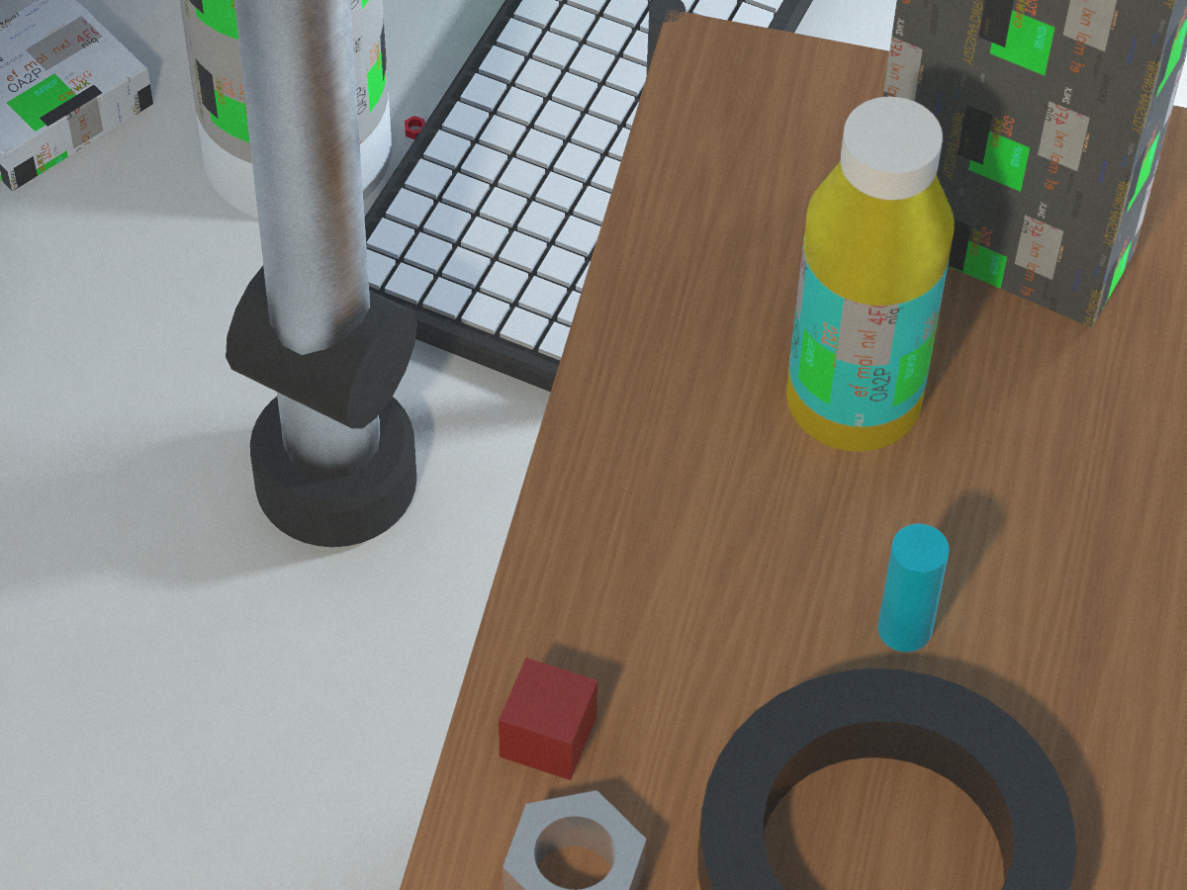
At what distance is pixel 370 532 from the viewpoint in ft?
4.267

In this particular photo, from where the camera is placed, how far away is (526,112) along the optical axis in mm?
1421

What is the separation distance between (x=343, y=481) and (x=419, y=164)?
0.188 meters

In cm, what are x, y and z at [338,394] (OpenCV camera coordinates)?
(-10.1, -2.0, 121.1)

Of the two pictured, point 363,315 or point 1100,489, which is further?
point 363,315

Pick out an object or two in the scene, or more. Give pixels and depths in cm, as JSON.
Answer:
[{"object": "cube", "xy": [547, 718], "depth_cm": 94.9}, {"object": "nut", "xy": [413, 123], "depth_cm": 143.5}]

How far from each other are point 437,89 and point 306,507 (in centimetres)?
26.2

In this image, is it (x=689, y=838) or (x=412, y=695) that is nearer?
(x=689, y=838)

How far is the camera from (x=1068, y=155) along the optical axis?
1002 millimetres

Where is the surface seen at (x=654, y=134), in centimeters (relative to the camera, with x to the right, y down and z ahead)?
(2.2, -11.2, 111.0)

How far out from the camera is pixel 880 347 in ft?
3.230

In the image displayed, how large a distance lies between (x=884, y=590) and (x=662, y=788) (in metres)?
0.095

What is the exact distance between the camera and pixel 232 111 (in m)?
1.346

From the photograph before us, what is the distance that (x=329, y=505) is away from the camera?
1.280m

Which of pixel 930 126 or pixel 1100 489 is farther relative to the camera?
pixel 1100 489

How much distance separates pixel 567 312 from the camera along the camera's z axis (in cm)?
135.7

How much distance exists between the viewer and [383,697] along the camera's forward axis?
126.7 centimetres

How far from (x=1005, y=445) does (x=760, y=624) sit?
111 mm
